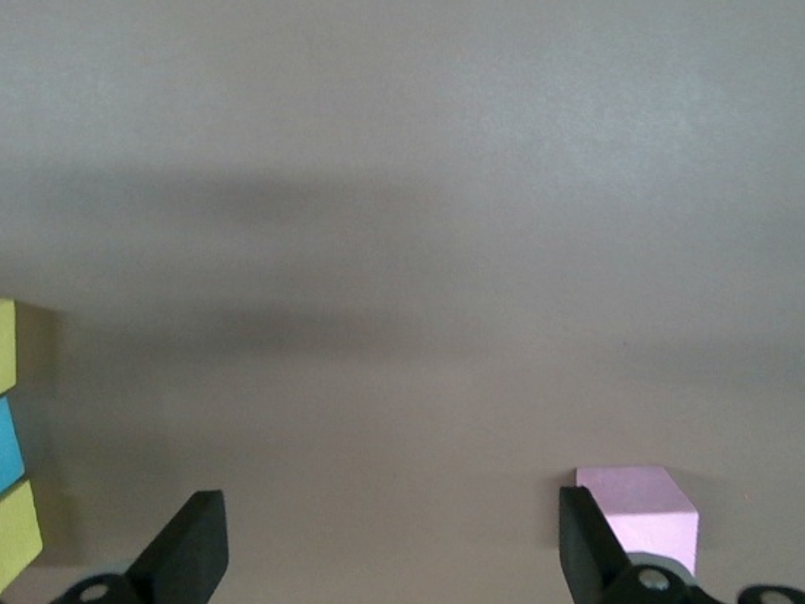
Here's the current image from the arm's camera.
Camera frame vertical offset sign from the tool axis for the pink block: Down.
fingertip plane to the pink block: 0.18 m.
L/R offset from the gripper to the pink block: 0.15 m to the right.
